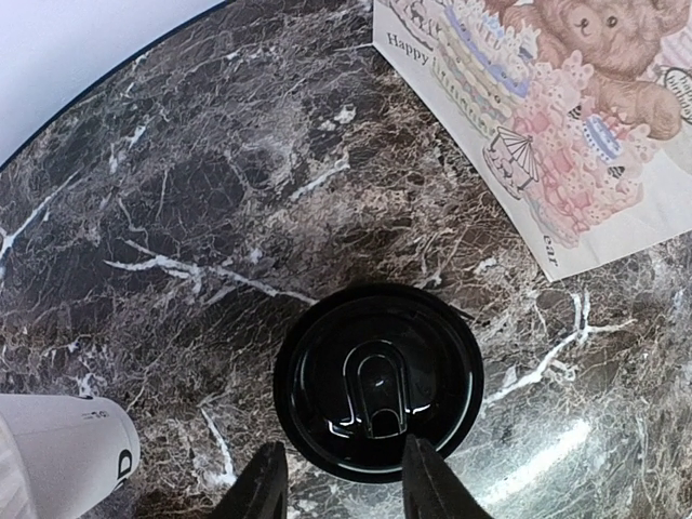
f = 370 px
So how far away from us is point 285,96 in this picture (centimetres)? Tell me briefly.
Answer:
Point 285,96 lies at roughly 24.0 centimeters from the camera.
Now determine: point 181,250 or point 32,400, which is farther from the camera? Tell me briefly.
Answer:
Of the pair point 181,250 and point 32,400, the one farther out is point 181,250.
How far is point 653,157 away from point 285,96 (centimetres)? Tell me briefly.
Answer:
Going straight from point 653,157 to point 285,96 covers 22.1 centimeters.
is point 470,57 more distant from the lens than point 627,348
Answer:
No
Calculate the distance from point 32,400 to point 248,404. Give it in centimetres. Tell me briefly.
Answer:
Point 32,400 and point 248,404 are 12.3 centimeters apart.
